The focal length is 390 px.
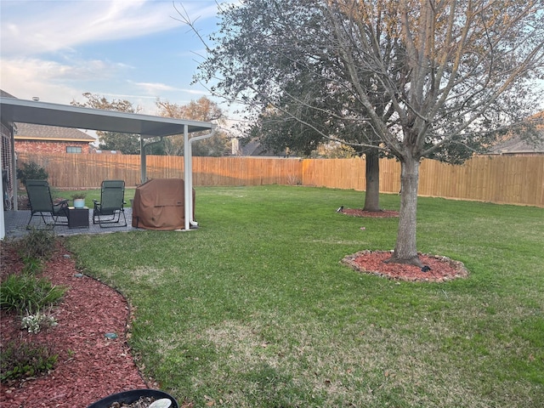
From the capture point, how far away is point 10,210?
36.7 ft

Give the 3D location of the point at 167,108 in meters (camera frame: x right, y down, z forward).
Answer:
(-9.20, -8.45, 34.38)

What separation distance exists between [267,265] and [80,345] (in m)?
3.01

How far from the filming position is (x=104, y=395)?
2455mm

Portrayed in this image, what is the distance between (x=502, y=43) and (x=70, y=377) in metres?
6.83

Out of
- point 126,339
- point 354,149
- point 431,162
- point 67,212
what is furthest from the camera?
point 431,162

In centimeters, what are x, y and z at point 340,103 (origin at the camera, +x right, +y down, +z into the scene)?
(145, -214, 827)

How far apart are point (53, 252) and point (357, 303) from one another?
15.0ft

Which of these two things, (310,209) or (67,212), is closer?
(67,212)

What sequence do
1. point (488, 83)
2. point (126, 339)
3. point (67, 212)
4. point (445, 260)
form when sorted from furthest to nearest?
point (67, 212), point (445, 260), point (488, 83), point (126, 339)

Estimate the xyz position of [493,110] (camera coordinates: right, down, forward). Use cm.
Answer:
(455, -193, 800)

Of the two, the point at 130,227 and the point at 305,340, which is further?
the point at 130,227

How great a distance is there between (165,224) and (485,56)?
6698mm

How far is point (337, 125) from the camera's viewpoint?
9.40 metres

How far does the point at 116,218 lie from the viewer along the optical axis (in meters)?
9.99

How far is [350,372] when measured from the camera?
282 cm

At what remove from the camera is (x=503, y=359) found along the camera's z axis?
3.03 metres

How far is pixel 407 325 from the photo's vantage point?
3.66m

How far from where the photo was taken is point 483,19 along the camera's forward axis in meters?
4.43

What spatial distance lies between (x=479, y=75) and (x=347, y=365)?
5228 mm

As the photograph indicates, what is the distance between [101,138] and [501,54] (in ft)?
112

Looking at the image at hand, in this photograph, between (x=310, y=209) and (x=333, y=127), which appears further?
(x=310, y=209)

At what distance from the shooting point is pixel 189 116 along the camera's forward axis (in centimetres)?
3438
